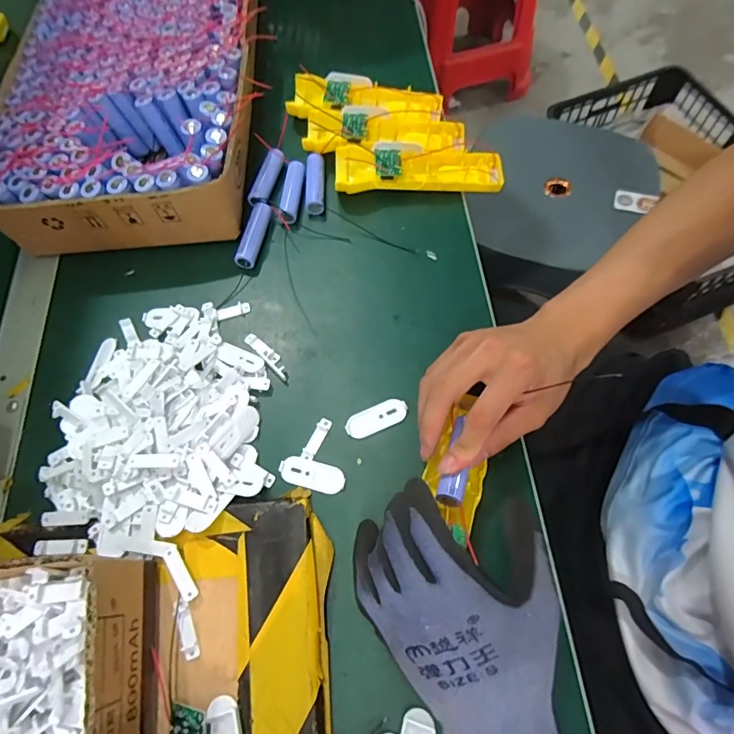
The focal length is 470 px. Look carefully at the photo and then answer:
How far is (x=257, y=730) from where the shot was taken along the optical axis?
0.28 m

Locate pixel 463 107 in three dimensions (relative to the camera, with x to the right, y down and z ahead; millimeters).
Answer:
(329, -883, 1615)

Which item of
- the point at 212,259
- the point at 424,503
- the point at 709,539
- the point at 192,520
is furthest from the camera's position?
the point at 212,259

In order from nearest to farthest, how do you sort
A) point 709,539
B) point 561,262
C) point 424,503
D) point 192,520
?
point 424,503 < point 192,520 < point 709,539 < point 561,262

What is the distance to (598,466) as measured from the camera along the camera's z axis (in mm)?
514

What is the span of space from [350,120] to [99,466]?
1.302ft

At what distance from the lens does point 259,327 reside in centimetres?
41.7

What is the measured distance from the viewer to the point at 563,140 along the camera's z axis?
827 millimetres

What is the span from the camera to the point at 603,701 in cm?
40.4

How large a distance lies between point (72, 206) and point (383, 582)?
38.4 centimetres

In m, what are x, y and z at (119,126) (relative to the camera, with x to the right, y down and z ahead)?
(-0.244, -0.237, 0.472)

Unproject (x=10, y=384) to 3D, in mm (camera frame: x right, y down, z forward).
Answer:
(-305, 15, 409)

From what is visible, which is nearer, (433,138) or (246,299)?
(246,299)

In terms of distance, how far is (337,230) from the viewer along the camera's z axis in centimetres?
45.9

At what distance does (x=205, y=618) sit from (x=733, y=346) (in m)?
1.40

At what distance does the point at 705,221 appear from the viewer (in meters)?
0.35

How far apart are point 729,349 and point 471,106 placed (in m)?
1.10

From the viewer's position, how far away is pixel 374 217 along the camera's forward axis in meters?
0.46

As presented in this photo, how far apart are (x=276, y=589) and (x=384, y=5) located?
0.71m

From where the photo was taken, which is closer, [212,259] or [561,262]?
[212,259]

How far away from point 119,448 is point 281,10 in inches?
22.90

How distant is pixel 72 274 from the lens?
45.7 cm
